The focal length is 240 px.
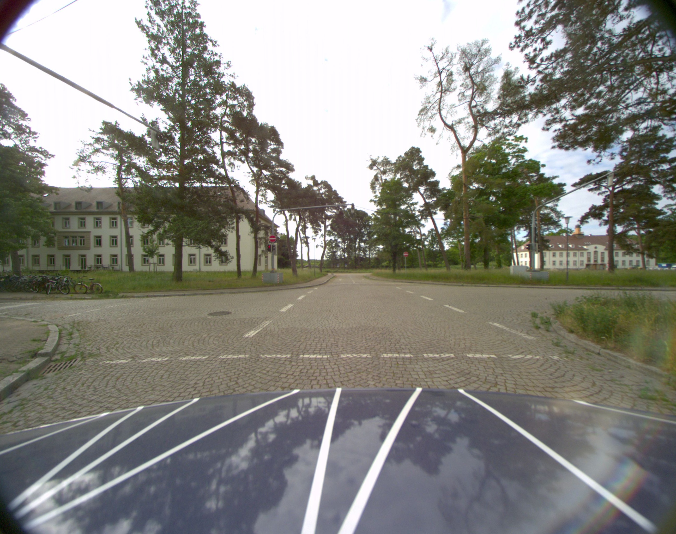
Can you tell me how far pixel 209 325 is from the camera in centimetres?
708

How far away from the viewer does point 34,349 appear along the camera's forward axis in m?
5.10

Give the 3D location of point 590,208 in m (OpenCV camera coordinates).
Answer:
(29.75, -7.28, 28.12)

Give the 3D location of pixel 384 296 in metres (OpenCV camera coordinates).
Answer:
(2.54, 1.52, 13.39)

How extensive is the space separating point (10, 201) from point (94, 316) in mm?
17291

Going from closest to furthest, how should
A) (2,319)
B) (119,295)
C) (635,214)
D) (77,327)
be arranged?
(77,327)
(2,319)
(119,295)
(635,214)

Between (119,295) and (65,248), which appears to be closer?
(119,295)

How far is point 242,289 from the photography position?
56.1ft

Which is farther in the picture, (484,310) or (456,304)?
(456,304)

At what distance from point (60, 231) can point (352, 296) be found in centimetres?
5559

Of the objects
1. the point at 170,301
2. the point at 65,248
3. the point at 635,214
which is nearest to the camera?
the point at 170,301

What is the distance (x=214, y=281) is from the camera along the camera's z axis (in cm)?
2219

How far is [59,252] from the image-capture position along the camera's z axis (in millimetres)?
44547

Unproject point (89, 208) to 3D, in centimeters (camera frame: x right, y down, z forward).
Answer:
(-4754, -1155, 4522)

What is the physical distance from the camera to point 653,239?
2423cm

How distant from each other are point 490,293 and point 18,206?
3226cm

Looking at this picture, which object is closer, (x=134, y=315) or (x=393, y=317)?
(x=393, y=317)

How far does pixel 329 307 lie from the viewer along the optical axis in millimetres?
9860

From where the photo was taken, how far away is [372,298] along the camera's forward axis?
41.1 ft

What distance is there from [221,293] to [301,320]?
33.0ft

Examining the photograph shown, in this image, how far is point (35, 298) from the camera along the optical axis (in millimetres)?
12877

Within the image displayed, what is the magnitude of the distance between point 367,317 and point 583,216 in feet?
123

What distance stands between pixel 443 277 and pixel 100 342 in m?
24.7
